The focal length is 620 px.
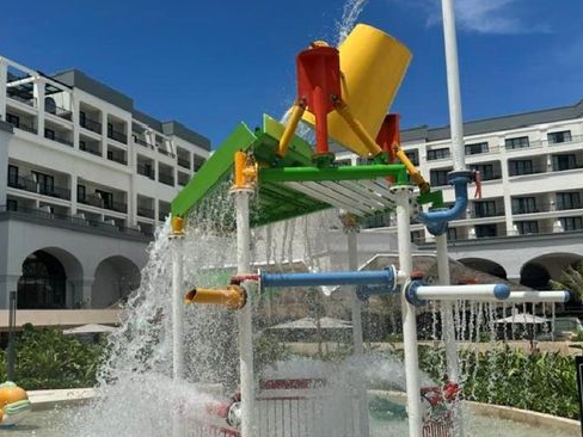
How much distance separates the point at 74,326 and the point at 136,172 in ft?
80.5

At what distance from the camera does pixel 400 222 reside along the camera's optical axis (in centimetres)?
613

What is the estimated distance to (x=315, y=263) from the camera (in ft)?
35.0

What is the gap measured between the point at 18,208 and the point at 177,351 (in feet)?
109

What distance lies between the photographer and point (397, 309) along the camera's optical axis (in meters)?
12.6

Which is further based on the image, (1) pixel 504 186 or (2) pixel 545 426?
(1) pixel 504 186

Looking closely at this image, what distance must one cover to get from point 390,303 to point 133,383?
6.26 m

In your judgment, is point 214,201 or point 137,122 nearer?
point 214,201

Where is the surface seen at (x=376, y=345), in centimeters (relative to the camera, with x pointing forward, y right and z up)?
(1763, 241, -362)

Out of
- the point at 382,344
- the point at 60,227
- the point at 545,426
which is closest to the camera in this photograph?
the point at 545,426

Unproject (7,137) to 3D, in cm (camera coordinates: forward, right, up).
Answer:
(3594, -1695, 483)

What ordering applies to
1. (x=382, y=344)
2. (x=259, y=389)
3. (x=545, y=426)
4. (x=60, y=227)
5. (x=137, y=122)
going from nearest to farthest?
(x=259, y=389), (x=545, y=426), (x=382, y=344), (x=60, y=227), (x=137, y=122)

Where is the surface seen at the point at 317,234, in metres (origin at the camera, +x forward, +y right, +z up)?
(10.04, 0.41, -0.26)

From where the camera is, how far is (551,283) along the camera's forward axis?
46.5 m

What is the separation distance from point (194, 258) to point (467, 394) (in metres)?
7.55

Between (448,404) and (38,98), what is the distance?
4074cm

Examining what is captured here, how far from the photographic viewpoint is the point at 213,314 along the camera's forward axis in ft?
34.9

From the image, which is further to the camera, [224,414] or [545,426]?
[545,426]

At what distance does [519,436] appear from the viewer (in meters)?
10.4

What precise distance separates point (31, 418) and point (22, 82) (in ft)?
120

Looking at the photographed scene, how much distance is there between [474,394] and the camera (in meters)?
13.3

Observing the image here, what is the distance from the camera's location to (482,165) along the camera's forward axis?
189ft

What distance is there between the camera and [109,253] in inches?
1639
